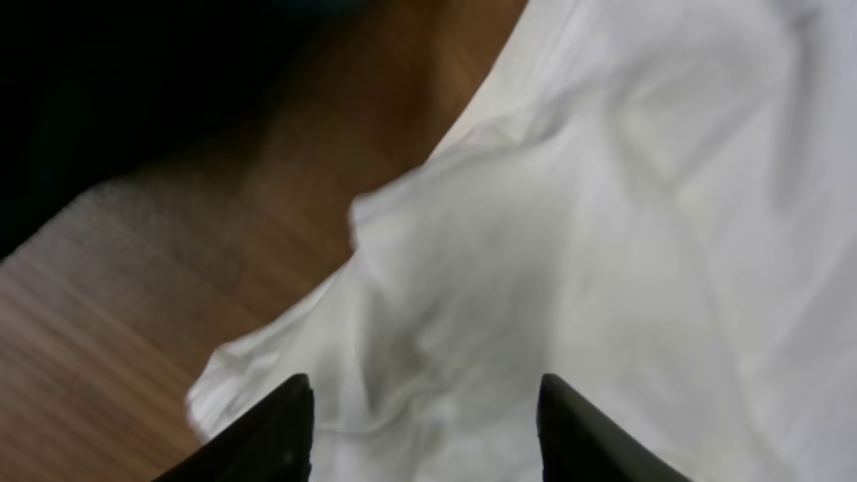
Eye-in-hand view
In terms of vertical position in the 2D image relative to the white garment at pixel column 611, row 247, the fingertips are further down.
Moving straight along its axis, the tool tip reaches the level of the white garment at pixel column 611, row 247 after 7.3 cm.
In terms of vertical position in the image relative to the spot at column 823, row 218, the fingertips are further down.
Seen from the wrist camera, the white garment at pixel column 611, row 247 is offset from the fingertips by 6.8 cm right.
